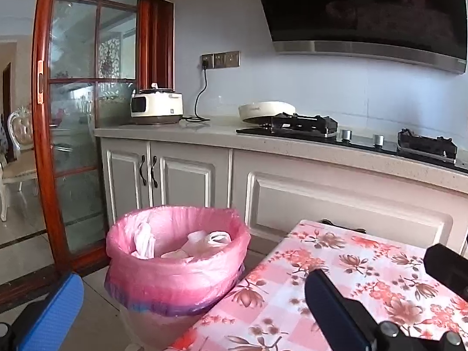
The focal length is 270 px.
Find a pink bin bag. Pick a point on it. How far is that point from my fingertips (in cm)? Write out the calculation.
Where the fingertips would meet: pixel (194, 268), depth ≈ 13.1 cm
Pink bin bag: pixel (163, 285), depth ≈ 38.0 cm
Forward = object depth − fingertip depth = 38.0 − 13.1 = 24.9 cm
Right of the fingertips ≈ -4.7 cm
Down from the fingertips ≈ 9.4 cm
Distance = √(forward² + right² + down²) = √(24.9² + (-4.7)² + 9.4²) = 27.0 cm
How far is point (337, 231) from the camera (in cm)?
60.9
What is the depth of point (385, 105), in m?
0.904
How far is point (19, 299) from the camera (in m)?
1.160
